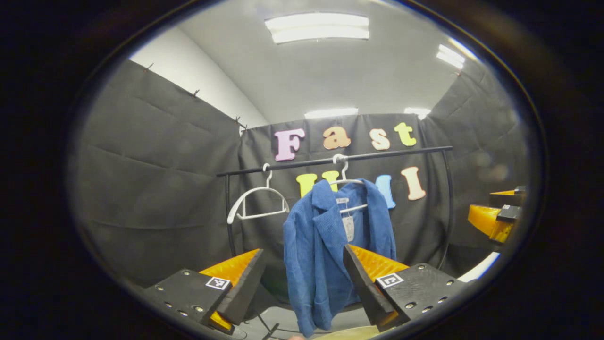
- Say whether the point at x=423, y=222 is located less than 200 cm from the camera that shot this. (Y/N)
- Y
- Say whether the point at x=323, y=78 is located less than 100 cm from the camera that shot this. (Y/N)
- N
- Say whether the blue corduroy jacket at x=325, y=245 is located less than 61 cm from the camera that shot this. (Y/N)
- Y
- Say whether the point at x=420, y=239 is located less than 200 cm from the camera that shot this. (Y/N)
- Y
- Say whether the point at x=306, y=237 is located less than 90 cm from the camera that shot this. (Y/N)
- Y
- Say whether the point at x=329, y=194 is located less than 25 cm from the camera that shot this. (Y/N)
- N
